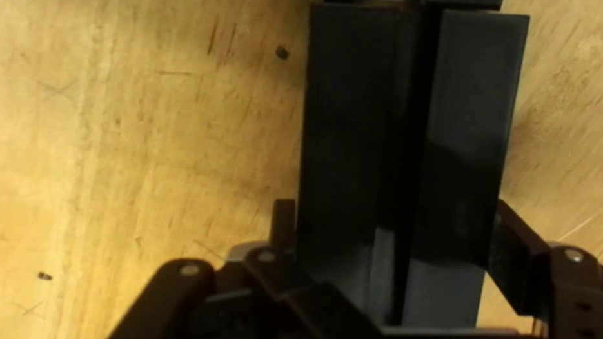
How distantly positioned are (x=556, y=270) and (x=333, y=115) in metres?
0.07

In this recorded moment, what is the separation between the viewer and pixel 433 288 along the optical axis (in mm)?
158

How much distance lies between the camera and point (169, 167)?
0.19 m

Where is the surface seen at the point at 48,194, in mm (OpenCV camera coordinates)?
(-102, 10, 191)

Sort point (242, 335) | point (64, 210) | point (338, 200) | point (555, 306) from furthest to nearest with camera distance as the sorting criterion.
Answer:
point (64, 210) > point (338, 200) > point (242, 335) > point (555, 306)

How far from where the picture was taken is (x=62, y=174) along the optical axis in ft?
0.61

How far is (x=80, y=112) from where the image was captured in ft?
0.57

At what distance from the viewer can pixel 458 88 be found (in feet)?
0.45

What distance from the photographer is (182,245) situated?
20.6 centimetres

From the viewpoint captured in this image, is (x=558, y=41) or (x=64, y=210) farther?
(x=64, y=210)

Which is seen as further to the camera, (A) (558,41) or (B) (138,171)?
(B) (138,171)

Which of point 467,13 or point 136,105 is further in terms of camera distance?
point 136,105

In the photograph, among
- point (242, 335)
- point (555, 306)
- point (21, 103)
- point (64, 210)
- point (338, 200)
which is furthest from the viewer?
point (64, 210)

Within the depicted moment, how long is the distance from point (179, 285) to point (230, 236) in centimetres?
9.6

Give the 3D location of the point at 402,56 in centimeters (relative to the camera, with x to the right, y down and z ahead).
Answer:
(3.0, -3.4, 14.0)

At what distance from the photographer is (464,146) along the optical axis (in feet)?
0.47

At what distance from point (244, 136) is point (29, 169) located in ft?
0.28

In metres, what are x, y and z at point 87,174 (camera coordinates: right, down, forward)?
(-0.084, 0.002, 0.186)

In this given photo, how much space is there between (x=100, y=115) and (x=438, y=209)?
12.4cm

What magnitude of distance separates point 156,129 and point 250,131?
0.04 m

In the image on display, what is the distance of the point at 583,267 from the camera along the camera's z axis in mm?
119

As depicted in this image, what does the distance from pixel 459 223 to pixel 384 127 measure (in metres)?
0.04

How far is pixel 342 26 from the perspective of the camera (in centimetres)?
13.0
